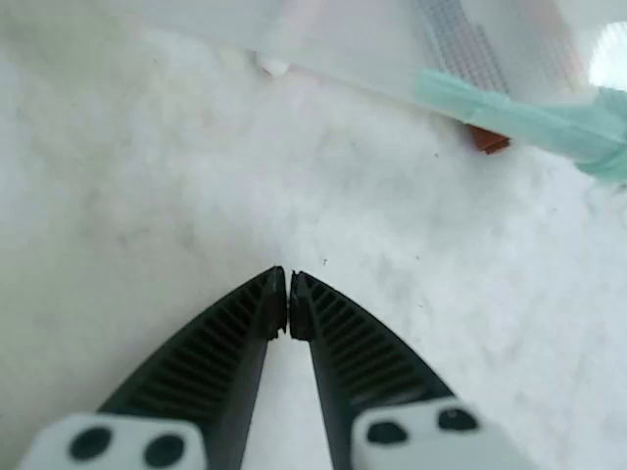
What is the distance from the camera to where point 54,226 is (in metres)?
0.154

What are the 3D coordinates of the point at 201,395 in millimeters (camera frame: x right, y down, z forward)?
(-25, 33, 92)

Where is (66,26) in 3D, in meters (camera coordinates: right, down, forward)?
(-0.096, -0.078, 0.164)

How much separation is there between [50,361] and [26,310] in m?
0.019

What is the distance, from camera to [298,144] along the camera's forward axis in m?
0.177

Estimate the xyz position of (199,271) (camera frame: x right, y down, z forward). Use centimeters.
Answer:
(-4.5, 1.3, 16.1)

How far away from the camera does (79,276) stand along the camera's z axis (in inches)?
6.06

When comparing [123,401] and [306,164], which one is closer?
[123,401]

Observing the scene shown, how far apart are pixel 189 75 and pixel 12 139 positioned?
0.066 meters

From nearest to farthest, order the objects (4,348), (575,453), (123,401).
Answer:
(123,401) → (4,348) → (575,453)

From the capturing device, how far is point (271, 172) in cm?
17.2

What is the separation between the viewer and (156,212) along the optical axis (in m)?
0.161

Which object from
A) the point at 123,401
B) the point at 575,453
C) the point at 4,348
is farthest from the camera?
the point at 575,453

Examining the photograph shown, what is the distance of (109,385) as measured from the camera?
0.496 ft

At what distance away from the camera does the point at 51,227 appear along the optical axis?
15.4 cm

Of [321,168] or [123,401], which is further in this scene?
[321,168]

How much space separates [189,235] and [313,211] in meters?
0.048

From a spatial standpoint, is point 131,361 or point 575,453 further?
point 575,453

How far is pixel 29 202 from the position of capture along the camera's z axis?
6.05 inches

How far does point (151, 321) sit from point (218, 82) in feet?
0.306

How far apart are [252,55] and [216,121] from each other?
0.031 m

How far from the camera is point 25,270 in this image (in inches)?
5.94
